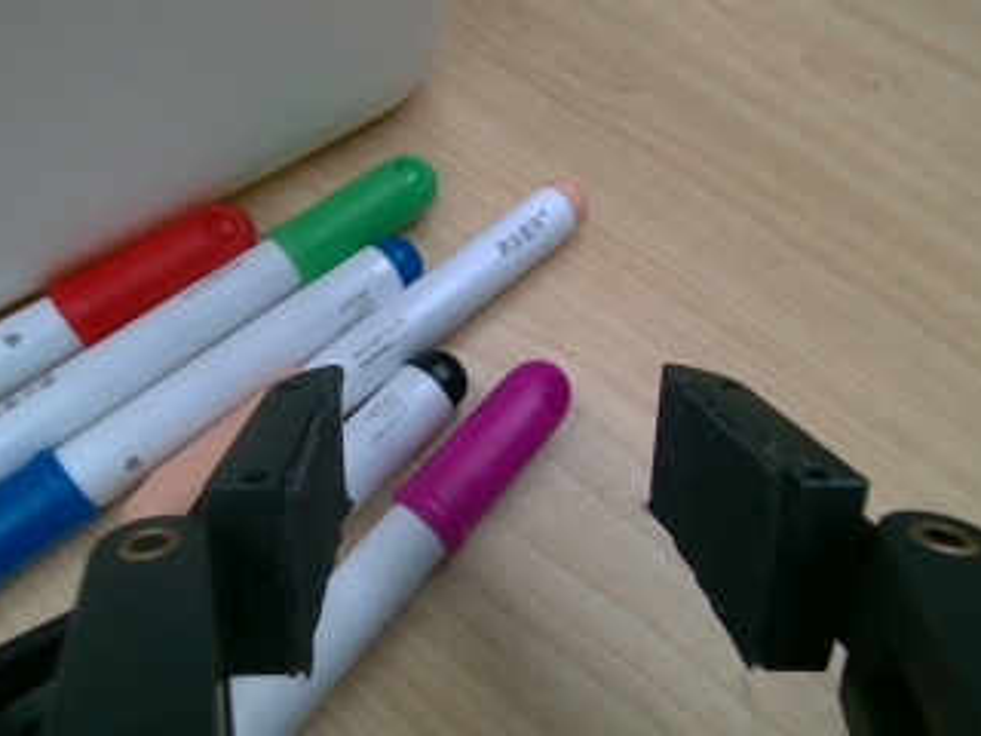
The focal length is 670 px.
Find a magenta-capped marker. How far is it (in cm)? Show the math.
Location: (455, 486)
Edge pixels: (463, 421), (517, 471)
Apparent size = √((517 - 463)² + (471 - 421)²) = 74 px
Real size ≈ 1.5 cm
Depth = focal length · real size / apparent size = 670 · 1.5 / 74 = 13.6 cm
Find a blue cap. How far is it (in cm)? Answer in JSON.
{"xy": [403, 253], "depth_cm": 15.9}
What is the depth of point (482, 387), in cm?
16.0
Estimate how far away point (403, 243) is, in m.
0.161
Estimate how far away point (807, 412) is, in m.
0.166
